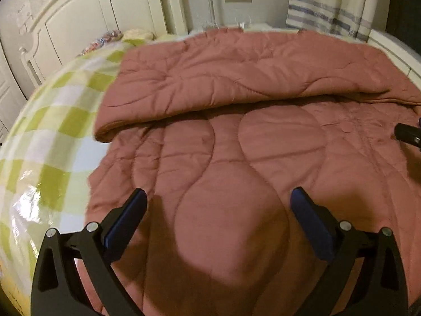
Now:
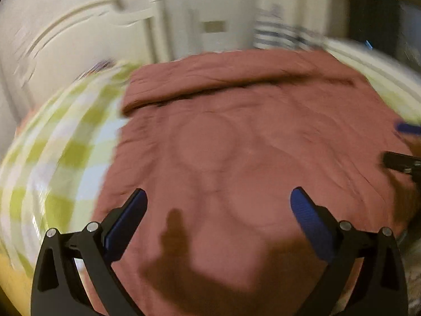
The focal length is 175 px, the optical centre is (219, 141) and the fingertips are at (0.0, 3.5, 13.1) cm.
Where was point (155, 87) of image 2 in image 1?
[145, 96]
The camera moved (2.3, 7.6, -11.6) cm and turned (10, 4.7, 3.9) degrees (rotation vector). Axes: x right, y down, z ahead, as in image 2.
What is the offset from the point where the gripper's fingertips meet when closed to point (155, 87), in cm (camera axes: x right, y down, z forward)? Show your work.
Same point in image 1: (145, 96)
Lens distortion: small
With the camera's turn undone = (145, 96) rotated by (-10, -4.7, -3.9) degrees = (128, 132)
Parallax in y = 132 - 87 = 45 px
Pixels from centre = 132 - 141 = -9 px
Depth = (focal length × move down - pixels from centre × move ahead) / parallax = (175 × 7.6 - (-9) × (-11.6)) / 45 = (1330 - 104.4) / 45 = 1225.6 / 45 = 27.2 cm
Right of the camera ≈ -10.8 cm
Down from the camera ≈ -9.1 cm
From the fingertips = (right, down, depth) - fingertips = (-10.8, -9.1, 27.2) - (0.0, 3.5, 13.1) = (-10.8, -12.6, 14.1) cm
Between the fingers? no
